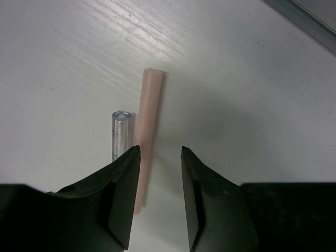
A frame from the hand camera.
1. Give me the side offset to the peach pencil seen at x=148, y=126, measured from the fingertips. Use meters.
0.010 metres to the left
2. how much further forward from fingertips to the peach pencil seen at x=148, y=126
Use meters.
0.020 metres
